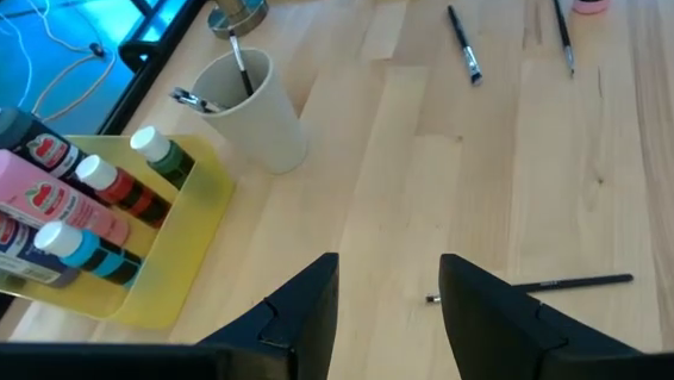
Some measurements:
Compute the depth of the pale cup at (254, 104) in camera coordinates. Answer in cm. 32.6 cm
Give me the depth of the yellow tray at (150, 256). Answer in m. 0.325 m
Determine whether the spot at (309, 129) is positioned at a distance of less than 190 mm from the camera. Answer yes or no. no
